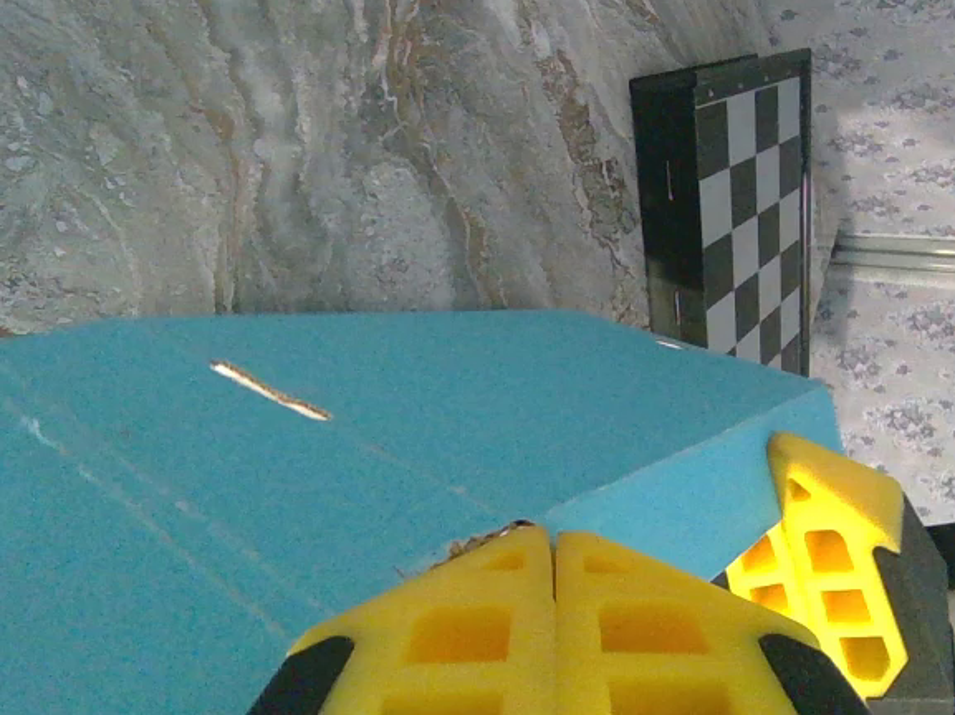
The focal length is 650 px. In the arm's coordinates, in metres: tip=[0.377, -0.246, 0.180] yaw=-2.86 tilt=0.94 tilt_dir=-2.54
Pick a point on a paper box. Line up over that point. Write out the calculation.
Paper box: pixel (331, 484)
Going straight down, the gripper lands at: (461, 526)
Error right in the image ≈ -0.010 m
Error up in the image ≈ 0.005 m
Image right, in the arm's axes = (cos(yaw), sin(yaw)) = (cos(-2.86), sin(-2.86)) = (-0.961, -0.278)
Image up, in the arm's axes = (-sin(yaw), cos(yaw)) = (0.278, -0.961)
Move = error right · image right + error up · image up = -0.010 · (-0.961, -0.278) + 0.005 · (0.278, -0.961) = (0.011, -0.002) m
Target = tip + move = (0.377, -0.246) + (0.011, -0.002) = (0.388, -0.248) m
Distance to move = √(0.011² + (-0.002)²) = 0.011 m
Lined up to begin with (within 0.02 m)? 0.011 < 0.02, so yes
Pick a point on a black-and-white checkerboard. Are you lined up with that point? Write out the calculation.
Black-and-white checkerboard: pixel (745, 202)
Going straight down, the gripper lands at: (461, 526)
Error right in the image ≈ 0.353 m
Error up in the image ≈ 0.046 m
Image right, in the arm's axes = (cos(yaw), sin(yaw)) = (cos(-2.86), sin(-2.86)) = (-0.961, -0.278)
Image up, in the arm's axes = (-sin(yaw), cos(yaw)) = (0.278, -0.961)
Move = error right · image right + error up · image up = 0.353 · (-0.961, -0.278) + 0.046 · (0.278, -0.961) = (-0.326, -0.142) m
Target = tip + move = (0.377, -0.246) + (-0.326, -0.142) = (0.051, -0.388) m
Distance to move = √((-0.326)² + (-0.142)²) = 0.356 m
Lined up (within 0.02 m)? 0.356 ≥ 0.02, so no
